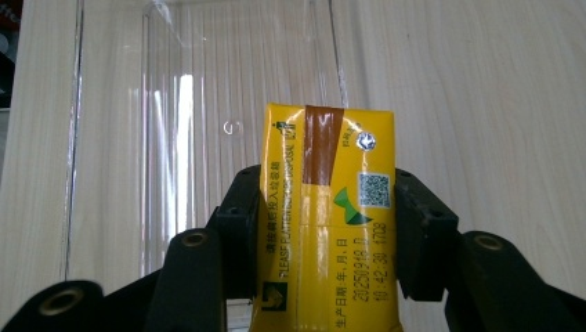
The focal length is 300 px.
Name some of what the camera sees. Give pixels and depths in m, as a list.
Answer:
- yellow drink carton [325,208]: 0.078 m

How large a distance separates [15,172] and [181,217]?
0.468ft

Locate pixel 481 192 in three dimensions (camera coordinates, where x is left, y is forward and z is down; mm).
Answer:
(-149, 235, 21)

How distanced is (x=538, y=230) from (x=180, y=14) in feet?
1.138

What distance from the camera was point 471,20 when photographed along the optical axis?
26.6 centimetres

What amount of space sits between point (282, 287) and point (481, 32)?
294 millimetres

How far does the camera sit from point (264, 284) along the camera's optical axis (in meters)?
0.075

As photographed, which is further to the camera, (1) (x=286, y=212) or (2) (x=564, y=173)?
(2) (x=564, y=173)

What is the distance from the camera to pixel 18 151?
0.245 m

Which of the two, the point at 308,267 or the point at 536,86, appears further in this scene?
the point at 536,86

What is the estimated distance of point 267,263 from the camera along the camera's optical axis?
0.246 ft

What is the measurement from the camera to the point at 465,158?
24.1cm

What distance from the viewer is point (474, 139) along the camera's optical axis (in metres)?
0.244

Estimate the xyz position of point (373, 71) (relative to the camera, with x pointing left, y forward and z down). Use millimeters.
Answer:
(-69, 256, -81)

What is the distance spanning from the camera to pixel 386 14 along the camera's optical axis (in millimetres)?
267

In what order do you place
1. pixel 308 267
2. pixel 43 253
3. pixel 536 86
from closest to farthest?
pixel 308 267 → pixel 43 253 → pixel 536 86

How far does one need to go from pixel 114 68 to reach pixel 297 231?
26.1 cm

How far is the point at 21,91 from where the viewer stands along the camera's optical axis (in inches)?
10.05
